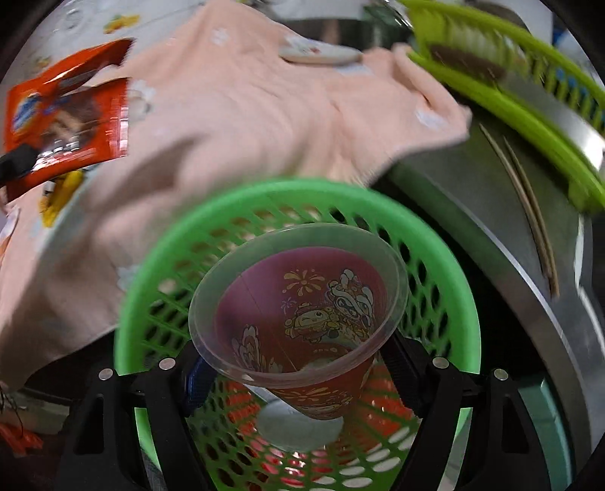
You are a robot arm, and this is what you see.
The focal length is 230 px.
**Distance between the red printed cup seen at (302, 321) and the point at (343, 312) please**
0.026 metres

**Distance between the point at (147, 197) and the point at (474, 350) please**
0.272 metres

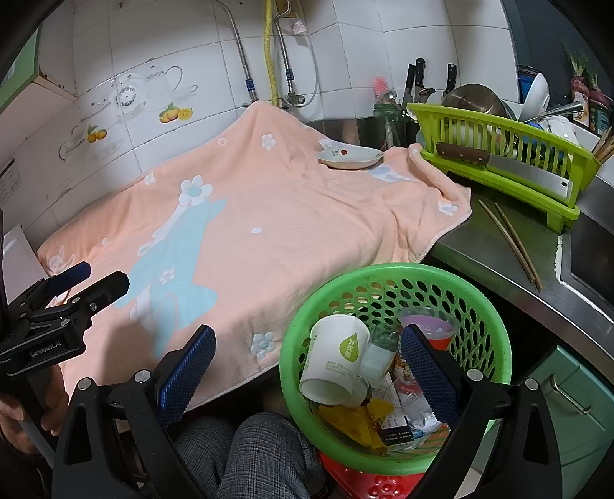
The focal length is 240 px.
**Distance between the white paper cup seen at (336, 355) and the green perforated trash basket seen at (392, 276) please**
0.159 metres

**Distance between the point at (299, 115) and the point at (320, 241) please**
0.604 metres

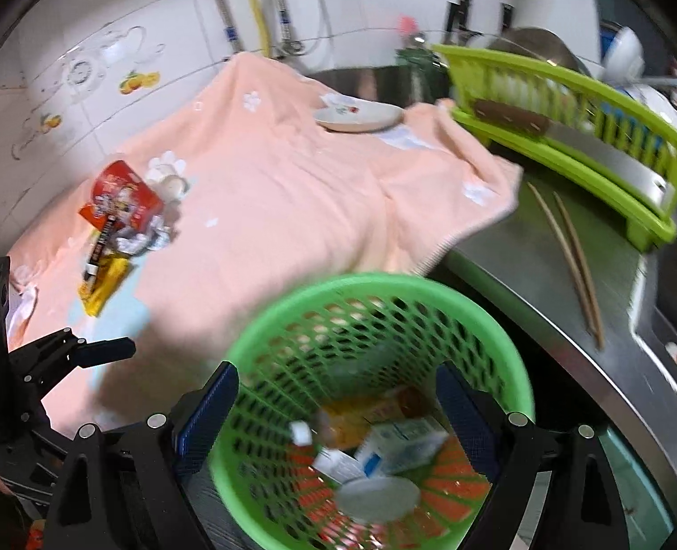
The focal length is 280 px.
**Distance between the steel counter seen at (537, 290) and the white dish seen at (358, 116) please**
0.505 metres

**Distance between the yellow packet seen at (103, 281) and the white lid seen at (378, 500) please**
0.449 metres

